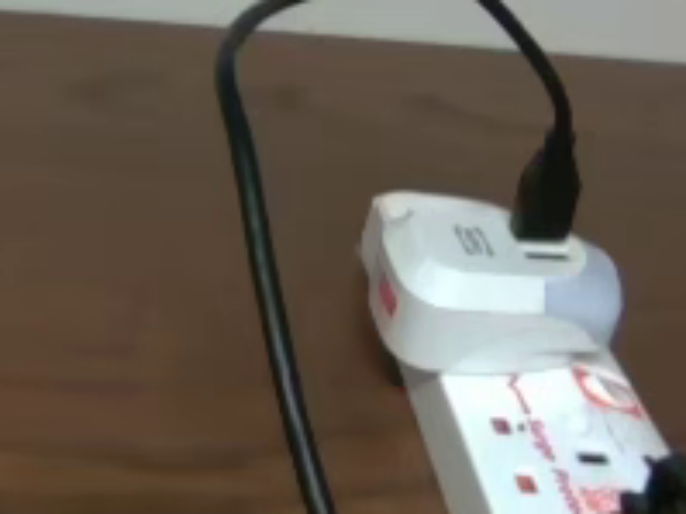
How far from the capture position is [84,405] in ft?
1.117

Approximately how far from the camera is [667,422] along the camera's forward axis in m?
0.394

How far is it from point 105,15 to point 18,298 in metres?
0.255

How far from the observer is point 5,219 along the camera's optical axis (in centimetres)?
41.1

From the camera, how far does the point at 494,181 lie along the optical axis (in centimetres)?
50.3

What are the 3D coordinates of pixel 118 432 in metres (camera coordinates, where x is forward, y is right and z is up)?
(0.334, -0.067, -0.053)

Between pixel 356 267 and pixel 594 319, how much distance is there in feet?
0.313

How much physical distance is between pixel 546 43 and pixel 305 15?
130 millimetres

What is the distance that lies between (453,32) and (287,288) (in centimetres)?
26.2

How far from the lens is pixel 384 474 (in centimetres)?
34.4

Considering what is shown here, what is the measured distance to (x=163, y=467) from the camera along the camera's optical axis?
326 millimetres

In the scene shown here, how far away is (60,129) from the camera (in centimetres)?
47.6

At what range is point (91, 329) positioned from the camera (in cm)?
37.0

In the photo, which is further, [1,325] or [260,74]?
[260,74]

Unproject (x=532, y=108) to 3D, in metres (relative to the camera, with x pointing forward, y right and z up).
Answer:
(0.570, 0.086, 0.071)

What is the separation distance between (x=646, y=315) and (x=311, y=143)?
5.87 inches

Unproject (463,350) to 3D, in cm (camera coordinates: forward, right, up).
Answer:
(35.7, 3.3, -2.7)

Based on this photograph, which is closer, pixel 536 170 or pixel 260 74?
pixel 536 170

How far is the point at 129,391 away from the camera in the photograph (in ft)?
1.145

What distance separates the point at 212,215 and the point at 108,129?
7.7cm
